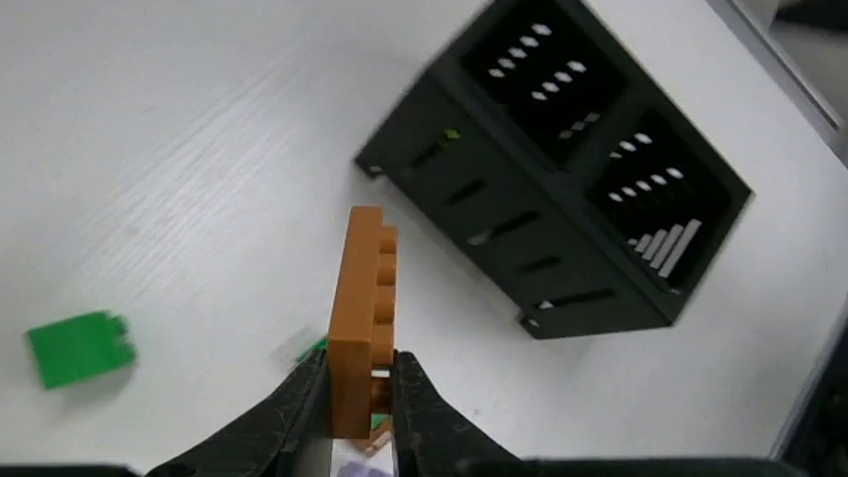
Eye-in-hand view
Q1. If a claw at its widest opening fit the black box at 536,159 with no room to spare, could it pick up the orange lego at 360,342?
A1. Yes

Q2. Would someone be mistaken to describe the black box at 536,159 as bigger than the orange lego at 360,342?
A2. No

